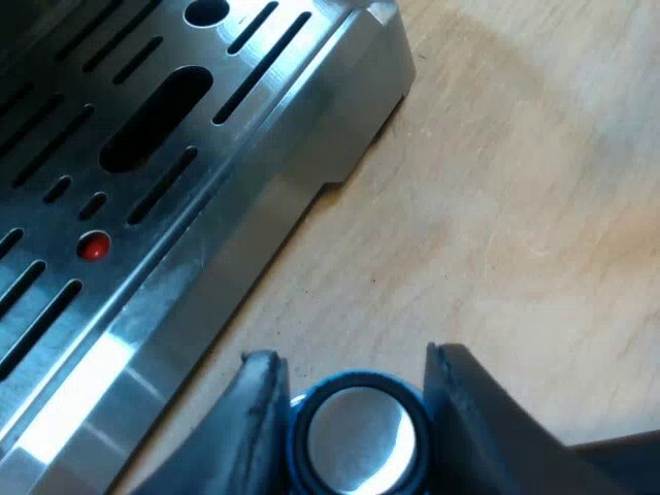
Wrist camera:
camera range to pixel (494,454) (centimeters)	8.1
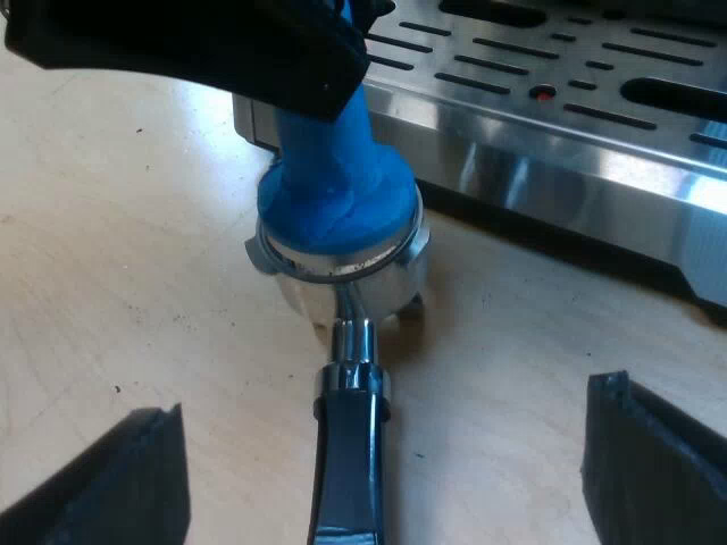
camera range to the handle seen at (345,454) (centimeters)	21.5
